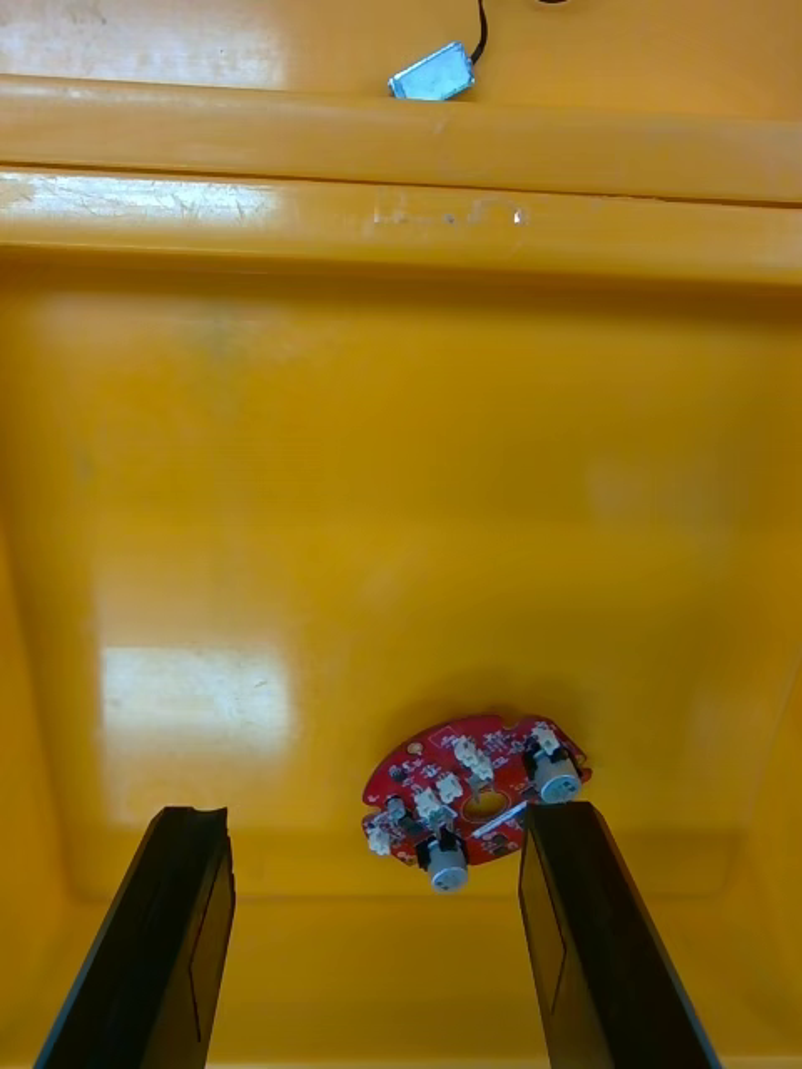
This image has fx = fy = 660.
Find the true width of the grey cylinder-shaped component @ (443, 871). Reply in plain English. In reality, the grey cylinder-shaped component @ (443, 871) is 1.6cm wide.
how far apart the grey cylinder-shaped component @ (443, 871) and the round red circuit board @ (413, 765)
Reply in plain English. The grey cylinder-shaped component @ (443, 871) and the round red circuit board @ (413, 765) sit about 4.8cm from each other.
